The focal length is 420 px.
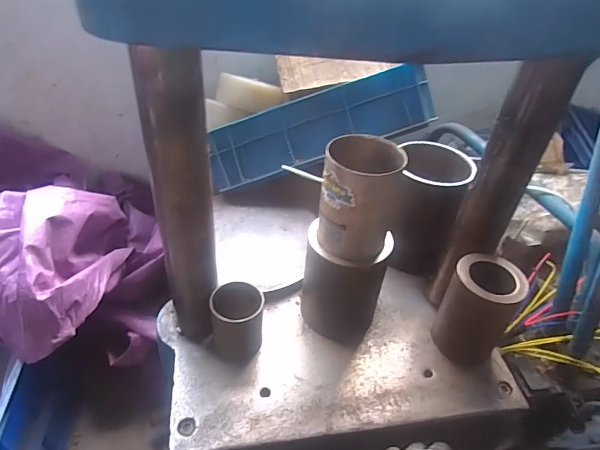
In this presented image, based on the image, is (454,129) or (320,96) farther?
(454,129)

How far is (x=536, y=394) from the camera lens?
2.275ft

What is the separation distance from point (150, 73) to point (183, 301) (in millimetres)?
299

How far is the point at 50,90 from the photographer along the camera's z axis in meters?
0.95

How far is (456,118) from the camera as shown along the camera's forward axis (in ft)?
3.07

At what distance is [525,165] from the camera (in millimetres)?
511

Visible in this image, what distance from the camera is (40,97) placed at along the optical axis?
37.45 inches

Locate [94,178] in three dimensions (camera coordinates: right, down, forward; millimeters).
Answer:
(-511, -114, 1051)

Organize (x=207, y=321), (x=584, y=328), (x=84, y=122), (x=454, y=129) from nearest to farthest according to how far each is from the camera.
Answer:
(x=207, y=321) → (x=584, y=328) → (x=454, y=129) → (x=84, y=122)

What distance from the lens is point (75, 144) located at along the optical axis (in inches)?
39.58

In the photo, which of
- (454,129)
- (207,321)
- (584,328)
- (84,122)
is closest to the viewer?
(207,321)

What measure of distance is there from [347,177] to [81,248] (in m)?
0.56

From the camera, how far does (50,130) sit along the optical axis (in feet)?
3.23

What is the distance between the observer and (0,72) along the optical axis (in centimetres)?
91.2

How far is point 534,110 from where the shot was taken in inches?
18.50

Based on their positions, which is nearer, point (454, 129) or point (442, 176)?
point (442, 176)

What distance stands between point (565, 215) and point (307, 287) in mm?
459

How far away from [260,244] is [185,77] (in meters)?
0.39

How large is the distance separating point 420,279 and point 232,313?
0.34m

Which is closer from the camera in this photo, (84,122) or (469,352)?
(469,352)

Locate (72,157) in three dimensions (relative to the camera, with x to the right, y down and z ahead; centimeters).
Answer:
(-52.5, -15.5, 97.6)

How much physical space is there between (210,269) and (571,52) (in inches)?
18.29

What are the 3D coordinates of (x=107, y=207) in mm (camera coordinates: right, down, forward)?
(-364, -33, 800)
